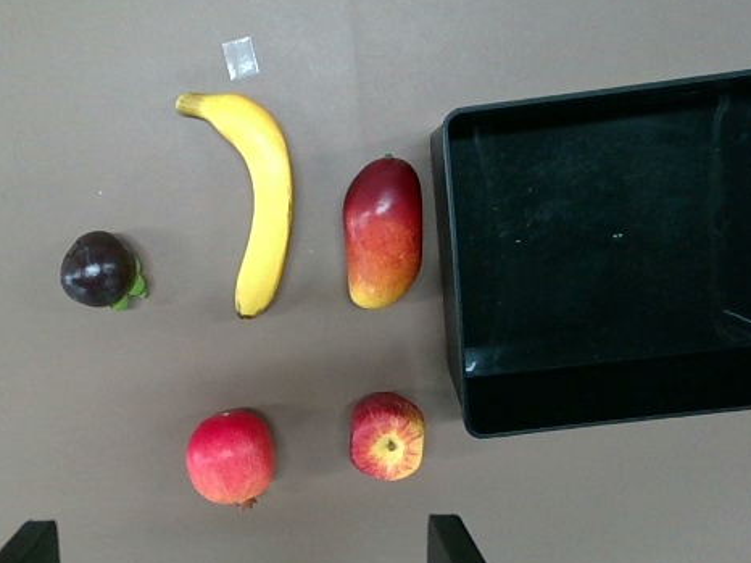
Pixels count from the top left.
> If the picture were mirrored horizontally, on which side of the dark purple fruit at pixel (x=100, y=271) would the apple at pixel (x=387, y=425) show up, right or left?
left
> Would it be wrong to deny that the banana is to the left of the apple, from the camera's perspective?
yes
> Would a robot be mistaken if it reported that the dark purple fruit at pixel (x=100, y=271) appears left of the red round fruit at pixel (x=229, y=454) in the camera image?
no
> In standard image coordinates, where y grows downward, which of the apple or the banana has the larger y value?
the apple
> Would turning the camera left swing it away from or toward the banana?
toward
